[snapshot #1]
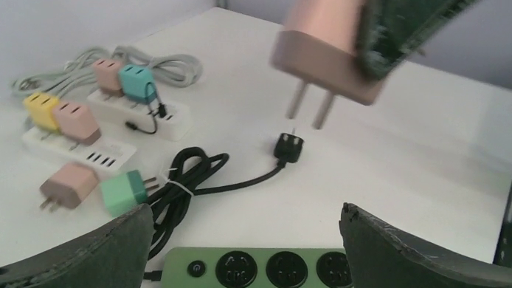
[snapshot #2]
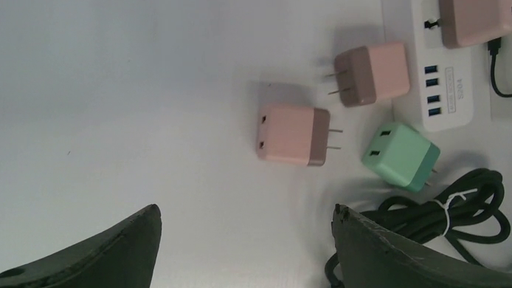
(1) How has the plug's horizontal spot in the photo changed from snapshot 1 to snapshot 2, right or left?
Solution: right
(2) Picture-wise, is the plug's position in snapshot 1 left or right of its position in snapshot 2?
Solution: left
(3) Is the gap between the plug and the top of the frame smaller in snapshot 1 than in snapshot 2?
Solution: no
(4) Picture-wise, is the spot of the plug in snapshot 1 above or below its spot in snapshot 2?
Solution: below
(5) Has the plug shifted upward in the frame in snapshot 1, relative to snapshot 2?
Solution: no
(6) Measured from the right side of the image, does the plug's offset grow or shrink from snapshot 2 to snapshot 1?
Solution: grow
